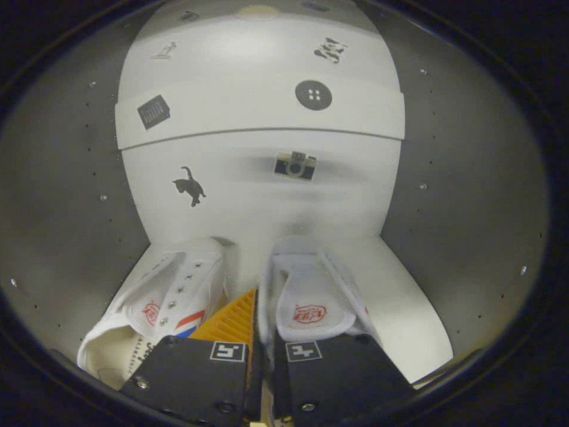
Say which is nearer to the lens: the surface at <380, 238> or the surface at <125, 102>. the surface at <125, 102>
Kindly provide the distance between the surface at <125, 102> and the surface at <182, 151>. around 11.4cm
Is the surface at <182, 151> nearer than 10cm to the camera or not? nope
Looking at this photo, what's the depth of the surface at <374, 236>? around 25.9cm
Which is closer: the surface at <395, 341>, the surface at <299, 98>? the surface at <395, 341>
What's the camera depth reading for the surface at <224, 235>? around 23.2cm
